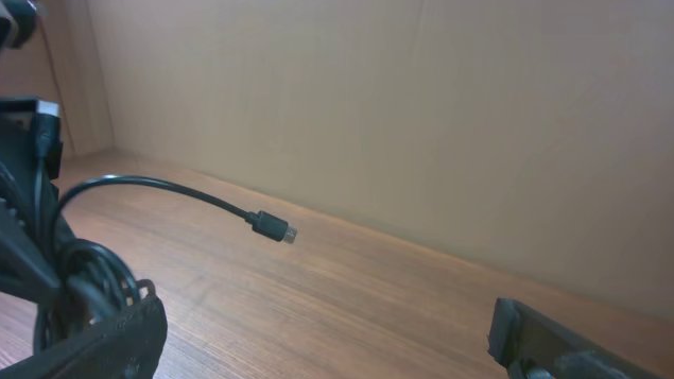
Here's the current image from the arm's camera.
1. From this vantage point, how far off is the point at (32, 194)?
The estimated depth of the point at (32, 194) from the camera is 15 cm.
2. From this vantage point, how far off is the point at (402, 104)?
The estimated depth of the point at (402, 104) from the camera is 61 cm.
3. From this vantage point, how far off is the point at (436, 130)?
The estimated depth of the point at (436, 130) from the camera is 60 cm.
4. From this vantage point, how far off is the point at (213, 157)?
The estimated depth of the point at (213, 157) from the camera is 86 cm.
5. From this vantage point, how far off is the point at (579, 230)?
The estimated depth of the point at (579, 230) from the camera is 56 cm.
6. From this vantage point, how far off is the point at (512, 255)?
The estimated depth of the point at (512, 255) from the camera is 62 cm.
